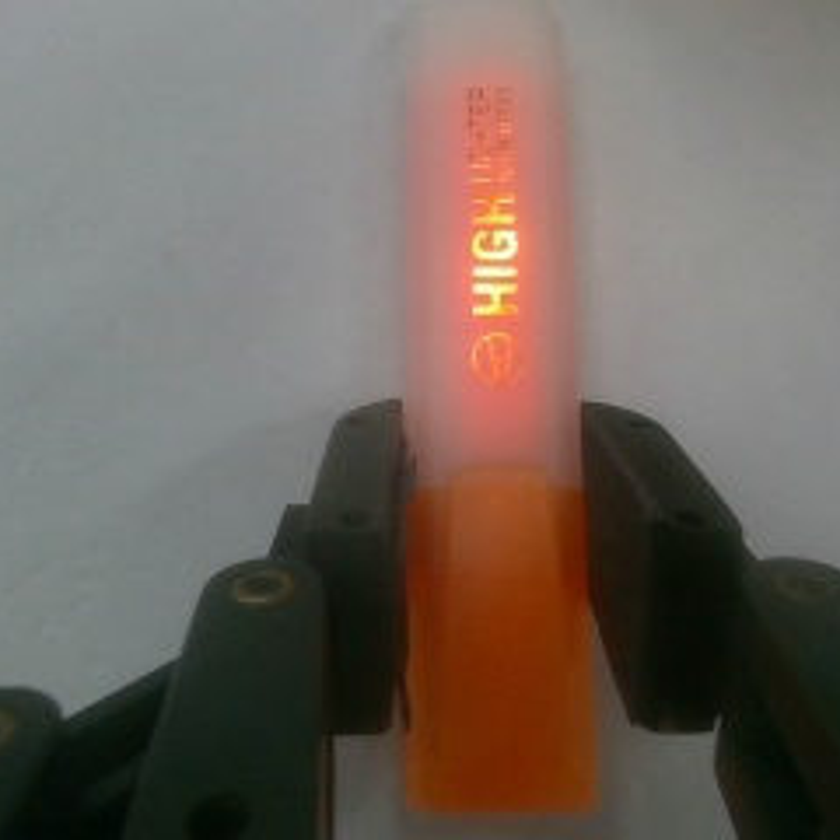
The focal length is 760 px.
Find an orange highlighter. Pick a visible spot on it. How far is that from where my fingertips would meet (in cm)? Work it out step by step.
Where the fingertips would meet: at (485, 470), depth ≈ 11.4 cm
Orange highlighter: at (498, 743), depth ≈ 7.8 cm
Ahead = object depth - fingertip depth = 7.8 - 11.4 = -3.6 cm
Right of the fingertips ≈ -0.2 cm
Down from the fingertips ≈ 2.6 cm
Distance = √(ahead² + right² + down²) = √((-3.6)² + (-0.2)² + 2.6²) = 4.4 cm
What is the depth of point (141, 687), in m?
0.069
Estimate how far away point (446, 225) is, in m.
0.091
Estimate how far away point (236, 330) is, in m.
0.117
